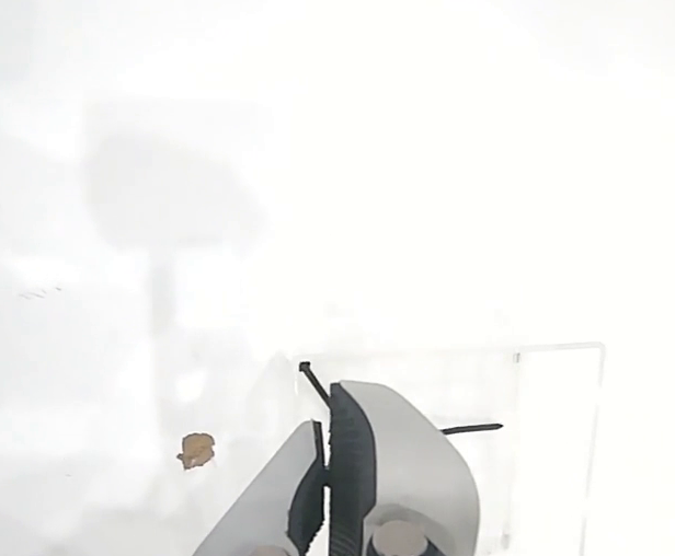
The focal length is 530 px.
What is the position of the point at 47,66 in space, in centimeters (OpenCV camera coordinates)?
(-8.9, -6.3, 17.3)

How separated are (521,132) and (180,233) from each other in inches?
4.97

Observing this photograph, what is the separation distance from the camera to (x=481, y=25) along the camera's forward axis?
20.0 cm

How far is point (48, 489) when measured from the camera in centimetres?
16.9

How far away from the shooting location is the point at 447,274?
198 mm

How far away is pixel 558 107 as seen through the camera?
207mm

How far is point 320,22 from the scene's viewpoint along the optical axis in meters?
0.189

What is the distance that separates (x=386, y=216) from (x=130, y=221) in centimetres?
8.5

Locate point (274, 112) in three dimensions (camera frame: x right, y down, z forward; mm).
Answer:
(-23, -52, 186)

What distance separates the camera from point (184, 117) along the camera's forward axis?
0.181m

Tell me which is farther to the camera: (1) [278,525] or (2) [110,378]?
(2) [110,378]

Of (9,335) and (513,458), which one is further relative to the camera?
(513,458)

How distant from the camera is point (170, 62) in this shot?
180mm

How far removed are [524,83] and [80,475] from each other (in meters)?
0.209

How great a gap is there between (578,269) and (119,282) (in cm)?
16.8

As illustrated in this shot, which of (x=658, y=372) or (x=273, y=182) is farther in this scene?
(x=658, y=372)

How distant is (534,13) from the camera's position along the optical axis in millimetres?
205

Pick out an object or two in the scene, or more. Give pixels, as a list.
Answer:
- thin black zip tie (311,378)
